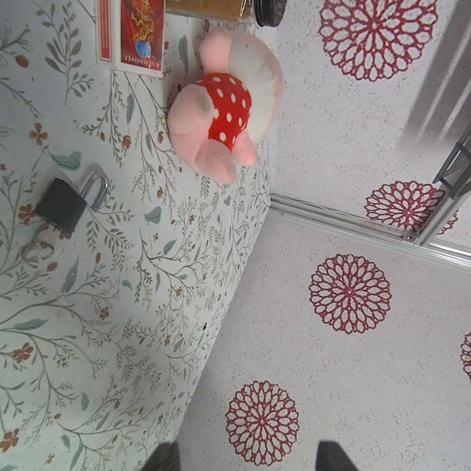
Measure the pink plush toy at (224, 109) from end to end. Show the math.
Real size: about 16.3 cm
Edges: (196, 171), (257, 38)
Apparent size = sqrt((257 - 196)^2 + (171 - 38)^2) = 146 px
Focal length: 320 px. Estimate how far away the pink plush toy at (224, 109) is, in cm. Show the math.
Depth = focal length * real size / apparent size = 320 * 16.3 / 146 = 35.7 cm
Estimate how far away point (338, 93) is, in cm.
60.5
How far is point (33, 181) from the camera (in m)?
0.218
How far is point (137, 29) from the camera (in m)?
0.240
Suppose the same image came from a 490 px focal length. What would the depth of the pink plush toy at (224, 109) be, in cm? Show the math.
Depth = focal length * real size / apparent size = 490 * 16.3 / 146 = 54.7 cm
